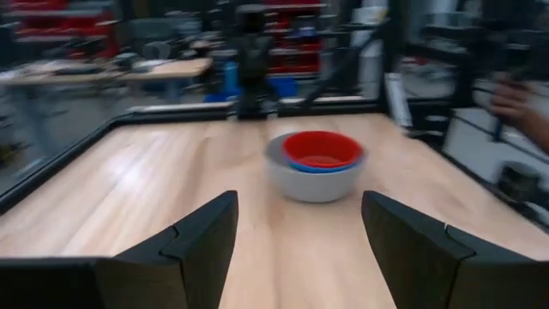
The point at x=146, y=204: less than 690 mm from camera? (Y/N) Y
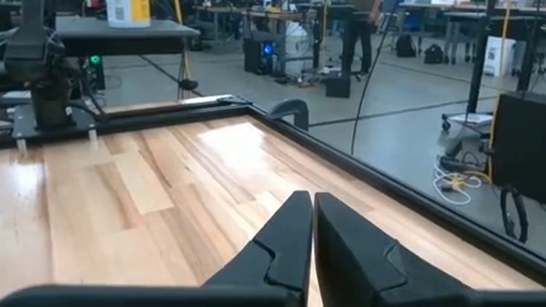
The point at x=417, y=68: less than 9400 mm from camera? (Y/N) Y
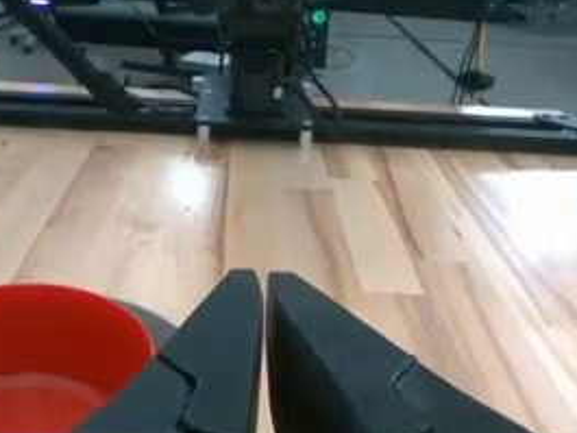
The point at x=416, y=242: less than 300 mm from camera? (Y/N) N
